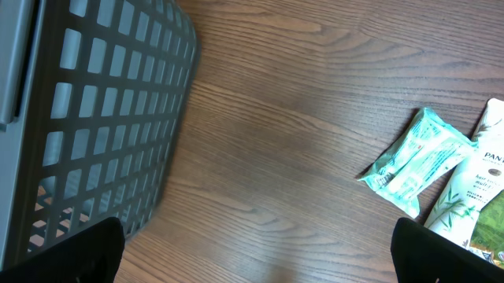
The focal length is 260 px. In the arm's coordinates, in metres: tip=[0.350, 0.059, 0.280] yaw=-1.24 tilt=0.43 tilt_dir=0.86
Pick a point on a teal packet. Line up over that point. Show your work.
Teal packet: pixel (433, 146)
Going straight down, the gripper lands at: (296, 149)
Gap right in the picture ≈ 0.164 m
Gap up in the picture ≈ 0.012 m
Picture right, in the arm's axes = (cos(yaw), sin(yaw)) = (cos(-1.24), sin(-1.24)) = (0.325, -0.946)
Picture up, in the arm's axes = (-sin(yaw), cos(yaw)) = (0.946, 0.325)
Move = gap right × picture right + gap up × picture up = 0.164 × (0.325, -0.946) + 0.012 × (0.946, 0.325) = (0.065, -0.151) m
Target = tip + move = (0.350, 0.059) + (0.065, -0.151) = (0.415, -0.092) m
Length of the move = √(0.065² + (-0.151)²) = 0.164 m
Lined up already (within 0.02 m)? 0.164 ≥ 0.02, so no
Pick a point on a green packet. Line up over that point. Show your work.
Green packet: pixel (487, 239)
Going straight down, the gripper lands at: (296, 149)
Gap right in the picture ≈ 0.230 m
Gap up in the picture ≈ -0.098 m
Picture right, in the arm's axes = (cos(yaw), sin(yaw)) = (cos(-1.24), sin(-1.24)) = (0.325, -0.946)
Picture up, in the arm's axes = (-sin(yaw), cos(yaw)) = (0.946, 0.325)
Move = gap right × picture right + gap up × picture up = 0.230 × (0.325, -0.946) + (-0.098) × (0.946, 0.325) = (-0.018, -0.249) m
Target = tip + move = (0.350, 0.059) + (-0.018, -0.249) = (0.332, -0.190) m
Length of the move = √((-0.018)² + (-0.249)²) = 0.250 m
Lined up already (within 0.02 m)? 0.250 ≥ 0.02, so no
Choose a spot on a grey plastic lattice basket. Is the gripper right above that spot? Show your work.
Grey plastic lattice basket: pixel (107, 61)
Going straight down, the gripper lands at: (296, 149)
Gap right in the picture ≈ -0.139 m
Gap up in the picture ≈ 0.088 m
Picture right, in the arm's axes = (cos(yaw), sin(yaw)) = (cos(-1.24), sin(-1.24)) = (0.325, -0.946)
Picture up, in the arm's axes = (-sin(yaw), cos(yaw)) = (0.946, 0.325)
Move = gap right × picture right + gap up × picture up = -0.139 × (0.325, -0.946) + 0.088 × (0.946, 0.325) = (0.038, 0.160) m
Target = tip + move = (0.350, 0.059) + (0.038, 0.160) = (0.388, 0.219) m
Length of the move = √(0.038² + 0.160²) = 0.164 m
Lined up (within 0.02 m)? 0.164 ≥ 0.02, so no
